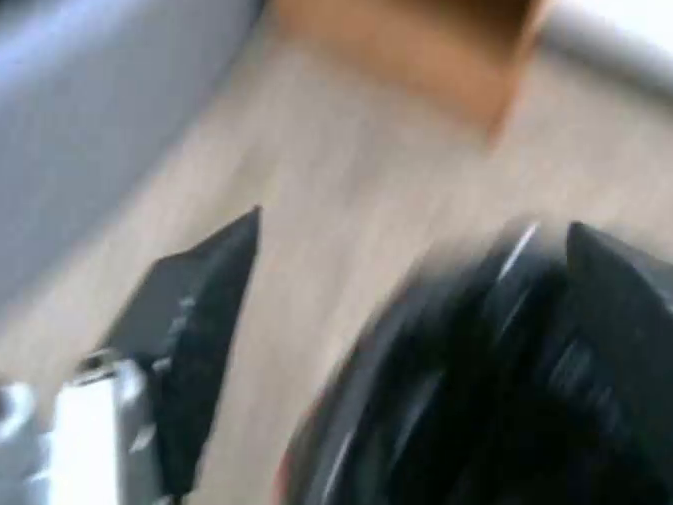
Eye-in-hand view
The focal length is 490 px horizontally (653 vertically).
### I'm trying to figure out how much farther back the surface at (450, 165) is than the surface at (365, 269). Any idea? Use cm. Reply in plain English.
The distance from the camera to the surface at (450, 165) exceeds that to the surface at (365, 269) by 13.8 cm.

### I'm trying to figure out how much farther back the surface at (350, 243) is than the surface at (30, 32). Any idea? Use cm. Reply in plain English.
The distance from the camera to the surface at (350, 243) exceeds that to the surface at (30, 32) by 18.0 cm.

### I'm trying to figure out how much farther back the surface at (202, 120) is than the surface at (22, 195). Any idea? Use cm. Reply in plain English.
The distance from the camera to the surface at (202, 120) exceeds that to the surface at (22, 195) by 24.3 cm.

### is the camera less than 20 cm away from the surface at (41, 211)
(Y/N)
N

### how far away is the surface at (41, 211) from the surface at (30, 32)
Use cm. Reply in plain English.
The direct distance between the surface at (30, 32) and the surface at (41, 211) works out to 12.2 cm.

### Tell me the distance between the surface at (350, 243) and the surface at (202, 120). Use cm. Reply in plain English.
The surface at (350, 243) and the surface at (202, 120) are 25.7 cm apart.

